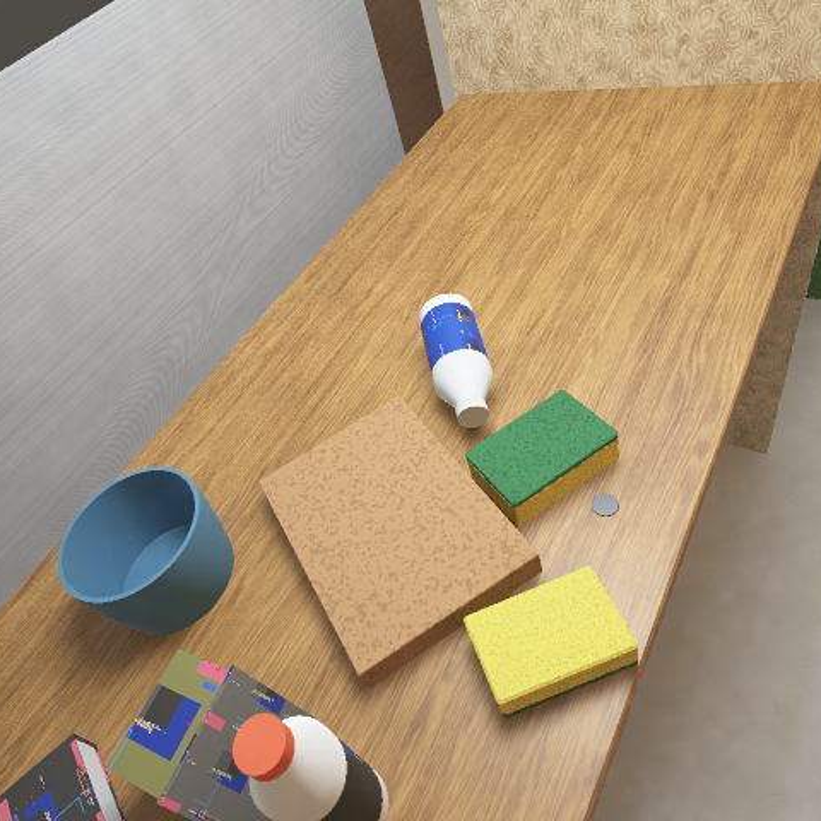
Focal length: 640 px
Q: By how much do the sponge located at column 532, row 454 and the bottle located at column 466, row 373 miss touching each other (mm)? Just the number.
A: 27
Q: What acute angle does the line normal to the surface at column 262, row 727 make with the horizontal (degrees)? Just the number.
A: 90
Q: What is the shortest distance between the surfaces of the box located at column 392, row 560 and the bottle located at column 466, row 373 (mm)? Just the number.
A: 26
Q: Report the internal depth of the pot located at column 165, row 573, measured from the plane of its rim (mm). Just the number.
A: 82
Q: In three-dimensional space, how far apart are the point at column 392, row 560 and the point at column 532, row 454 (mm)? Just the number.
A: 149
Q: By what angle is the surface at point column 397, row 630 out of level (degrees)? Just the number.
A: 0
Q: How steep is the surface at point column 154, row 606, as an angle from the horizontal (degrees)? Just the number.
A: 86
